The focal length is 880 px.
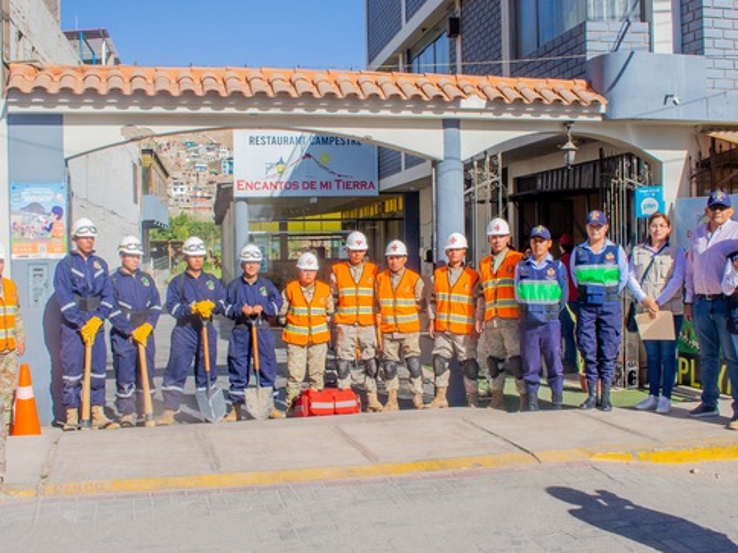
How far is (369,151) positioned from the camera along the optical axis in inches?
809

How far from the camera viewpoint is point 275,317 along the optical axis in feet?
29.2

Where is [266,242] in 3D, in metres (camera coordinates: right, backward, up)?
(-2.75, -23.70, 0.90)

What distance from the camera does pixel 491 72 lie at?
15334 mm

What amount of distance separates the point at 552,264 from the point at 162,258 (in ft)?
187

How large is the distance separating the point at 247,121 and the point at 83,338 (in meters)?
2.68

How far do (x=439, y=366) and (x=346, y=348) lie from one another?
3.13 feet

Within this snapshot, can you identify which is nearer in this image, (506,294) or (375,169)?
(506,294)

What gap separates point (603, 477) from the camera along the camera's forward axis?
6548mm

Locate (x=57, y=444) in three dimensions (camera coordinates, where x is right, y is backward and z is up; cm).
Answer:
(-262, -750, -141)

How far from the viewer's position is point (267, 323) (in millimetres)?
8896

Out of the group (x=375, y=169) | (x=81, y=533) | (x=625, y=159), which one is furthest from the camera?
(x=375, y=169)

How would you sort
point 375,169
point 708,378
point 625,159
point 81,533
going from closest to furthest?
point 81,533
point 708,378
point 625,159
point 375,169

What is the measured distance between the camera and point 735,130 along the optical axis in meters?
10.7

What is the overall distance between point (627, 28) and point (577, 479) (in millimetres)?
6852

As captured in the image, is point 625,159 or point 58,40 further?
point 58,40

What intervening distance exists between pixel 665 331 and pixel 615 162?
13.1 feet

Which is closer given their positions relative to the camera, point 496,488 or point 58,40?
point 496,488

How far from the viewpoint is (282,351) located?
49.0 feet

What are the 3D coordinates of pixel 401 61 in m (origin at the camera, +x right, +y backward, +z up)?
(0.84, -22.49, 5.48)

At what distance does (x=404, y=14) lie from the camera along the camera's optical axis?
21532 millimetres

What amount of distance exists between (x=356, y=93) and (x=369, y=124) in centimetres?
44

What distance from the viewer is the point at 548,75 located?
1233 centimetres
